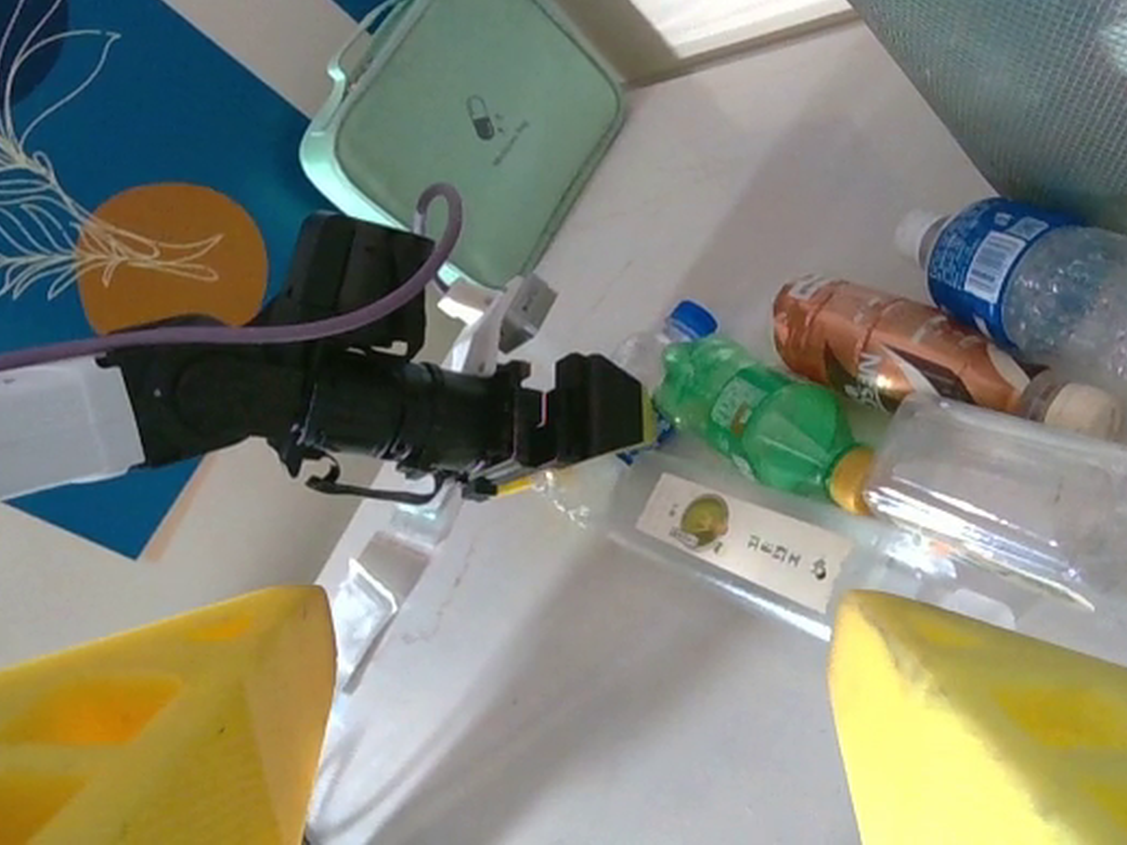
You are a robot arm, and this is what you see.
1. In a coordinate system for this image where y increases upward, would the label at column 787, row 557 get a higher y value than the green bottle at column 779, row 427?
no
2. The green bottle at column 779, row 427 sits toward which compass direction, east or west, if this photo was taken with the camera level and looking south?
west
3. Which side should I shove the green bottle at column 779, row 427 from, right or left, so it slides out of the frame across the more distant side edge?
right
